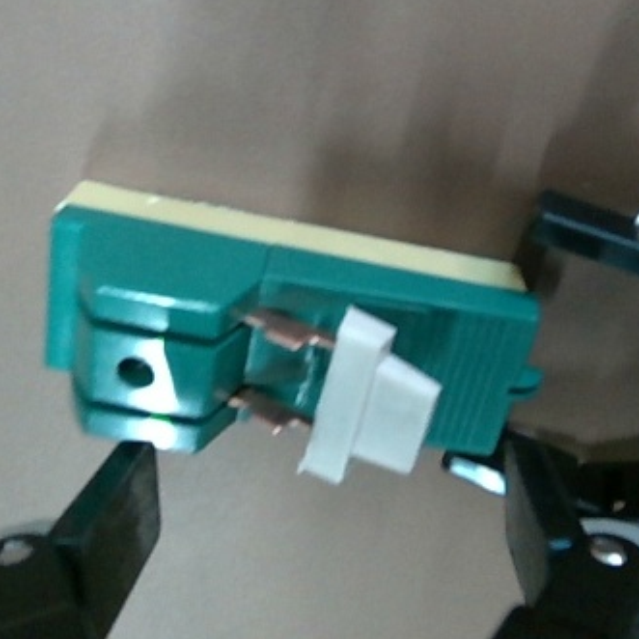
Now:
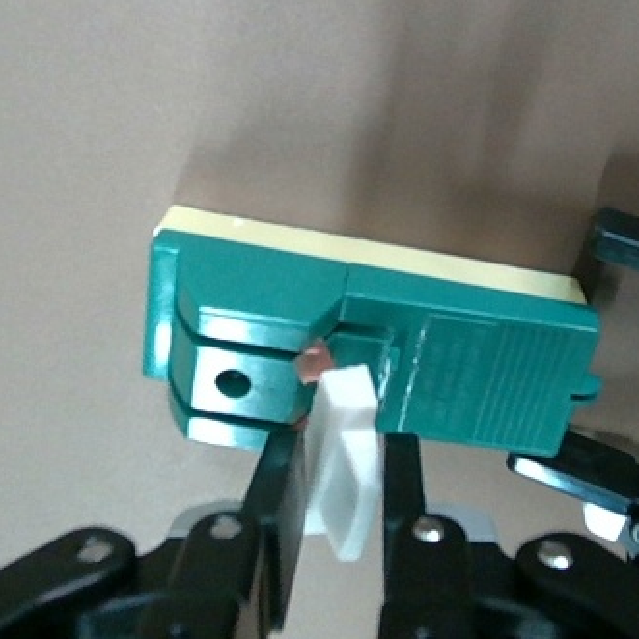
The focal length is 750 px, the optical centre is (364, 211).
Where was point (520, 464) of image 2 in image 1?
[454, 463]
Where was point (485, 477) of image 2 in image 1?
[420, 478]
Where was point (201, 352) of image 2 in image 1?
[101, 338]
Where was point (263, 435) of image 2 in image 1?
[170, 430]
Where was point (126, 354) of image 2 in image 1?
[28, 341]
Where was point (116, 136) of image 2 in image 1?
[19, 102]
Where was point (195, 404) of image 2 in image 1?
[95, 395]
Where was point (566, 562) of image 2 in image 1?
on the gripper
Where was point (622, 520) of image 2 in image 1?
hidden
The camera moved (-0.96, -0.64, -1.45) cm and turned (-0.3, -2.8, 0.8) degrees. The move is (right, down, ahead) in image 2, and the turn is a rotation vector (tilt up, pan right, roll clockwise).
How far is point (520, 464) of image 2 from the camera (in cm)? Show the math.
Match in image 1: (454, 463)
Lens distortion: small
Without the rotation = (454, 463) rotated by (0.3, 2.8, -0.8) degrees = (495, 459)
Parallax in x = 495 − 520 = -25 px
Pixels from centre = 495 − 364 = 131 px
Depth = (focal length × move right − pixels from centre × move ahead) ÷ parallax = (750 × (-0.96) − 131 × (-1.45)) ÷ (-25) = (-720 − (-189.95)) ÷ (-25) = -530.05 ÷ (-25) = 21.2 cm
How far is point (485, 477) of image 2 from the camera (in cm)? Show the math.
Match in image 1: (420, 478)
Lens distortion: small
Without the rotation = (420, 478) rotated by (0.3, 2.8, -0.8) degrees = (461, 474)
Parallax in x = 461 − 485 = -24 px
Pixels from centre = 461 − 364 = 97 px
Depth = (focal length × move right − pixels from centre × move ahead) ÷ parallax = (750 × (-0.96) − 97 × (-1.45)) ÷ (-24) = (-720 − (-140.65)) ÷ (-24) = -579.35 ÷ (-24) = 24.1 cm
